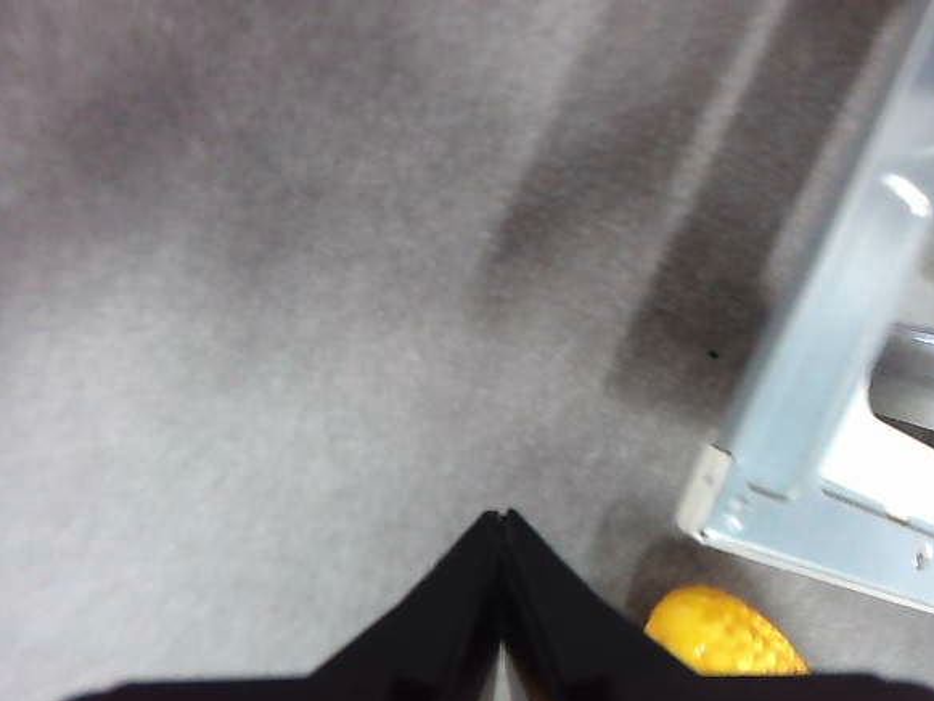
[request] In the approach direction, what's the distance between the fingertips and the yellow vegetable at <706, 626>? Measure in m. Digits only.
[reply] 0.059
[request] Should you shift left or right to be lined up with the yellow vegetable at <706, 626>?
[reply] right
